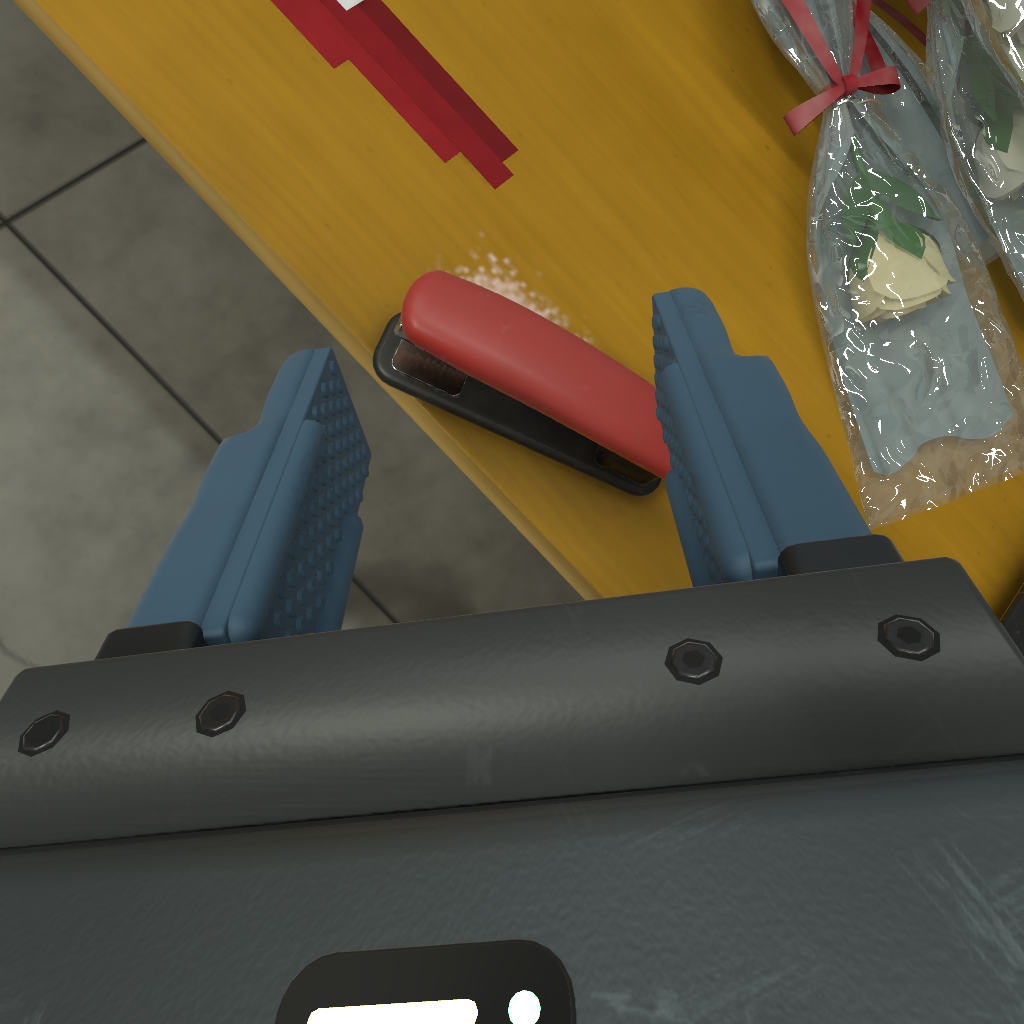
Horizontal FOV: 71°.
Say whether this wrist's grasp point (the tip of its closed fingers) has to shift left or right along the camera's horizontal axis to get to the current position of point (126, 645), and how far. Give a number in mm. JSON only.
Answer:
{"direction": "left", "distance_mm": 44}

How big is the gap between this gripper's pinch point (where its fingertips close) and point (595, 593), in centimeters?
20.7

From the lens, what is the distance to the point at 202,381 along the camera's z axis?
1.037 metres

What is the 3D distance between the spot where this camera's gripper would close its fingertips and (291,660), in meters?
0.094

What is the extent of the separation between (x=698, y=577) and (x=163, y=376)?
107.3cm

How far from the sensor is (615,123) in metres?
0.390

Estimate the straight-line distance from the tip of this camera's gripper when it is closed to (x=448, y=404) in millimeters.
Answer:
179

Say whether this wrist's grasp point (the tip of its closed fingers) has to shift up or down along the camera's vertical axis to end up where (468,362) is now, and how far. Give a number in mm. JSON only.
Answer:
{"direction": "up", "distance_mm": 31}

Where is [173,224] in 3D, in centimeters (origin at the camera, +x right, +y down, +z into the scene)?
(-50.6, -43.0, 106.8)

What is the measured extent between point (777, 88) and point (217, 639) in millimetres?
473

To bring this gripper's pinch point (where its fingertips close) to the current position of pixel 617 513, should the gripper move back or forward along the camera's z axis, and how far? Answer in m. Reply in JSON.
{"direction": "forward", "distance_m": 0.196}

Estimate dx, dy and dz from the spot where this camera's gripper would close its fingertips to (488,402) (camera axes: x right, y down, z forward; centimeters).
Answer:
(-0.8, -2.3, 18.0)

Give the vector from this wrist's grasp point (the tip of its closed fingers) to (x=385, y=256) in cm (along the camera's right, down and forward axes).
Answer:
(-5.8, -9.4, 18.9)

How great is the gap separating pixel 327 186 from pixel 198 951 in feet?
1.145

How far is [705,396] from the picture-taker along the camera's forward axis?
0.109m

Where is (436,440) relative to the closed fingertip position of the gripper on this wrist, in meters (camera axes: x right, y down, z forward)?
(-0.035, -0.007, 0.199)

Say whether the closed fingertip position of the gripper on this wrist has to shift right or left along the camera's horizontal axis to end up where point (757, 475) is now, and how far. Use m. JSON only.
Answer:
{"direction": "right", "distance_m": 0.034}

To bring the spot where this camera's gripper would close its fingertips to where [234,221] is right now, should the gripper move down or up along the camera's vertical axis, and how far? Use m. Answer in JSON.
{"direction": "up", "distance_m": 0.109}

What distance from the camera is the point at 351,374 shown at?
3.601 feet

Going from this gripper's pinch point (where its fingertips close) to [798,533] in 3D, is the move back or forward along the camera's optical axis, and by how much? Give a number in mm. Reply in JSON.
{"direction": "back", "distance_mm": 68}
